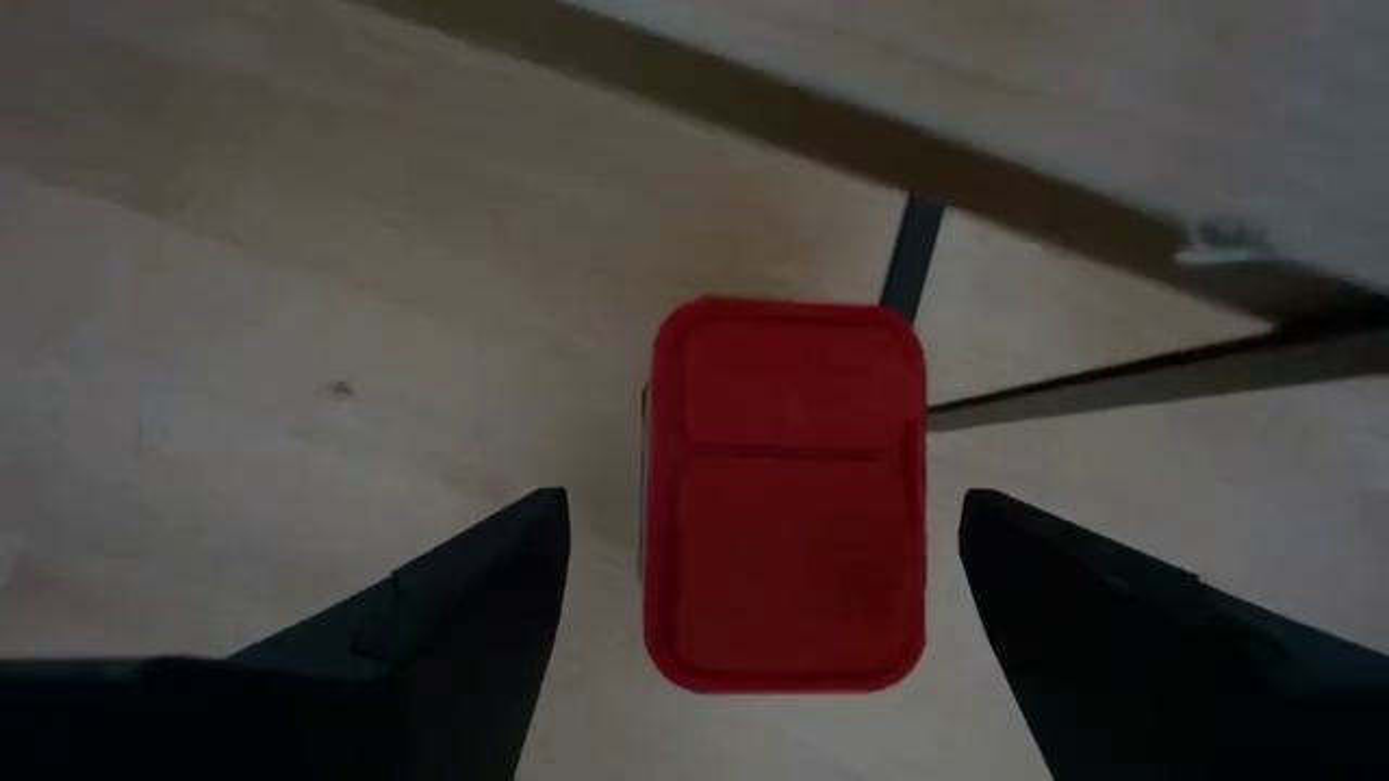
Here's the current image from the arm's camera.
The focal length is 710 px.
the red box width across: 5 centimeters.
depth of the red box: 11 centimeters.
